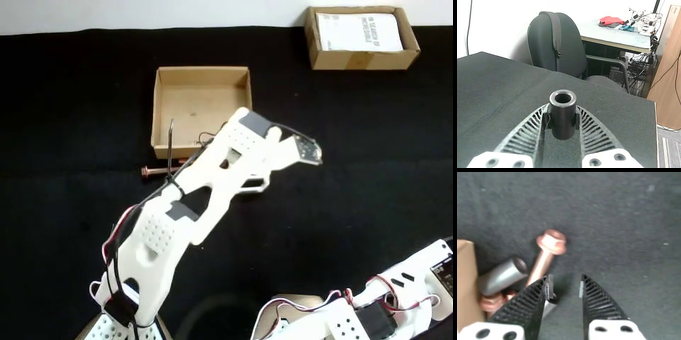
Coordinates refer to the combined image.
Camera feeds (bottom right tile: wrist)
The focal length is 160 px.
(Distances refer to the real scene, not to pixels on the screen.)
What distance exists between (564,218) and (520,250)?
51 mm

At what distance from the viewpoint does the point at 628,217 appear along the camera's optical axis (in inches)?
5.31

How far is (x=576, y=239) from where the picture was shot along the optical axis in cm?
14.3

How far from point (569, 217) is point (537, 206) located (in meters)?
0.027

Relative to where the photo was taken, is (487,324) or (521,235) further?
(521,235)

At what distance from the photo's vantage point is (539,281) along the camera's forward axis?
11.6 cm

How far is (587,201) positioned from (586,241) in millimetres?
36

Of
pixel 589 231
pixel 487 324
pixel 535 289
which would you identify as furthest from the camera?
pixel 589 231

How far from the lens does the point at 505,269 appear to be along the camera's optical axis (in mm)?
147

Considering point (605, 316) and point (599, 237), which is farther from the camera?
point (599, 237)

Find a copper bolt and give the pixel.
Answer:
[544,259]

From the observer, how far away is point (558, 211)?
0.131 metres

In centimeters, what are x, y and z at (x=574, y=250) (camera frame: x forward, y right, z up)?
(14.8, 0.8, 0.4)

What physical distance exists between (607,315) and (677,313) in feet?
0.523

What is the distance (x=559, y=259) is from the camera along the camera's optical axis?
0.152 meters

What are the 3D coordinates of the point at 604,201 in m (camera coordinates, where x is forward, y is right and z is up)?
(0.128, 0.031, 0.042)

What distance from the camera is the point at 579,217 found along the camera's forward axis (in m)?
0.133

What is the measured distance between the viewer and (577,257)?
152 mm

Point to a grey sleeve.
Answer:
(500,275)
